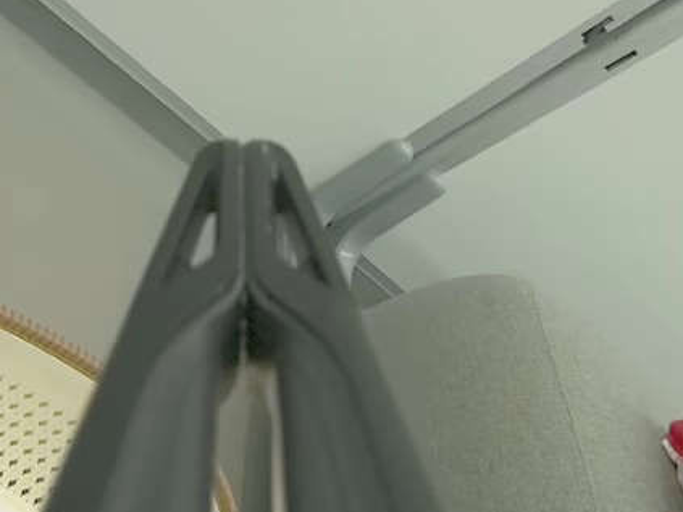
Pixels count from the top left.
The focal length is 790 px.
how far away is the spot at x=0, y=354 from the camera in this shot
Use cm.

48.7 centimetres.

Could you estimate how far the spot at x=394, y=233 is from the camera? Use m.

1.044 metres.

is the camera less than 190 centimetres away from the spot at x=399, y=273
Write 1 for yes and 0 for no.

1

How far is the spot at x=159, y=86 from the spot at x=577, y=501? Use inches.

22.4 inches.

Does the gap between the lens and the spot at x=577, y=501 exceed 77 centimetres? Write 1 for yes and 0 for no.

0

